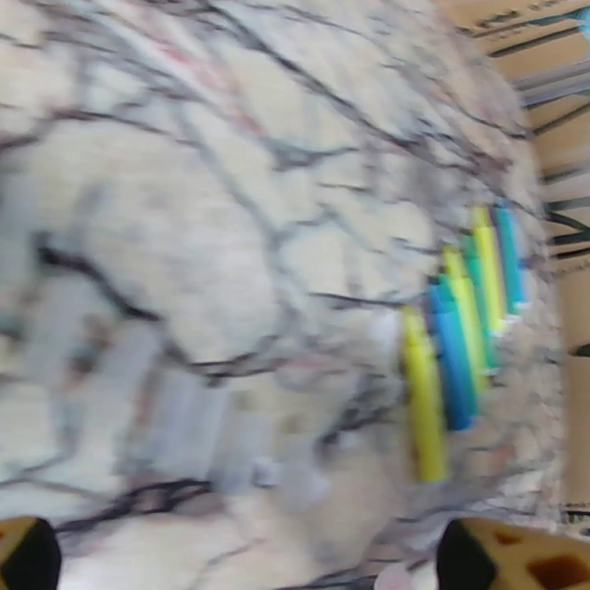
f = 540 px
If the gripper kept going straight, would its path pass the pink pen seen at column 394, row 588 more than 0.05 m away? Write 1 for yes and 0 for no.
1
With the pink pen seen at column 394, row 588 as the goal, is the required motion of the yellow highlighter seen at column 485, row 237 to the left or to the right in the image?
left
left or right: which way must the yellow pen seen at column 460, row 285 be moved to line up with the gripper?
left
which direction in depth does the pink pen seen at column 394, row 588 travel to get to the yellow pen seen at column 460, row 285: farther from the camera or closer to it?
farther
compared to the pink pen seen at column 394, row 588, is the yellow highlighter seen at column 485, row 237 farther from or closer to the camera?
farther
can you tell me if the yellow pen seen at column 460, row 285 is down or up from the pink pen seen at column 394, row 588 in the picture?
up
